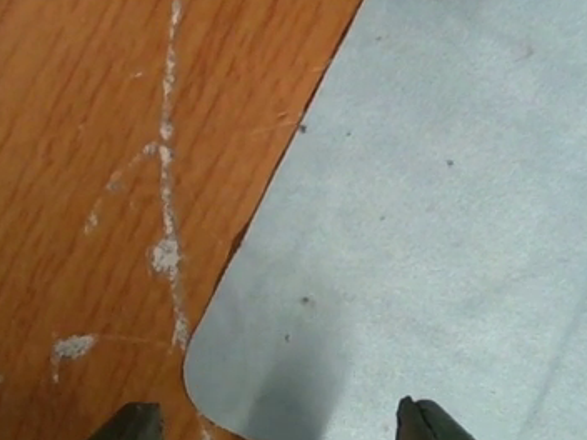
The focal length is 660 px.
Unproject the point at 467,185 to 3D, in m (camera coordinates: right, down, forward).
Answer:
(0.031, -0.006, 0.119)

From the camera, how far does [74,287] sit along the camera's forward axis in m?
0.11

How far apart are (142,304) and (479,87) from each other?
0.233ft

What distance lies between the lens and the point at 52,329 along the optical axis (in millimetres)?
106

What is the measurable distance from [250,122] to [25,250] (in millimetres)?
43

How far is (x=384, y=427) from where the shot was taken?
0.383 ft

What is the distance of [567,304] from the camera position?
0.12 metres

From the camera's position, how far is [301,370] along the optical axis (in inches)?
4.48

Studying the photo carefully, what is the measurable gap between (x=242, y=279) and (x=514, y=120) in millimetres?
57

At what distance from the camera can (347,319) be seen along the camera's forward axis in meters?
0.12

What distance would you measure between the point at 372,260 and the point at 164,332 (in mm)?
38

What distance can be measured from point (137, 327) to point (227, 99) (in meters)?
0.04

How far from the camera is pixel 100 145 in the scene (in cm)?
10.7

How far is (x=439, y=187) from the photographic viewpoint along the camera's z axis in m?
0.12

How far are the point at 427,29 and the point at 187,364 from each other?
0.237 ft

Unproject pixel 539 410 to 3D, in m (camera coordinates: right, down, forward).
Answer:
(0.045, 0.035, 0.122)

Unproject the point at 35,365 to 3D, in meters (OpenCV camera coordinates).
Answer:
(-0.042, 0.024, 0.106)

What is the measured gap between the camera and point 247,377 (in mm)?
112
